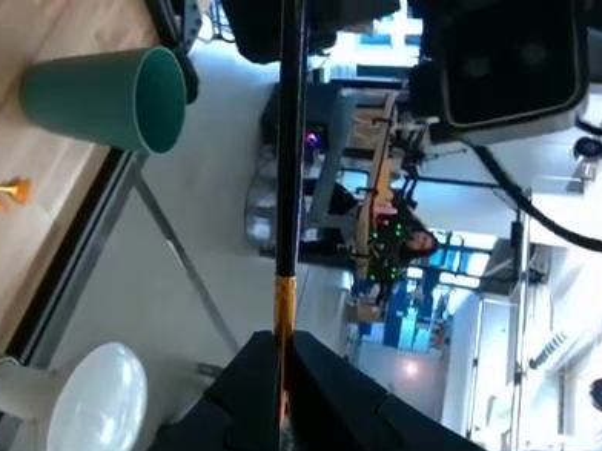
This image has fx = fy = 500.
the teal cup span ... 13.8 centimetres.
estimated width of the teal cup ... 6.8 centimetres.
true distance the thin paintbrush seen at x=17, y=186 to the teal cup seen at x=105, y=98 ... 12.0 centimetres.
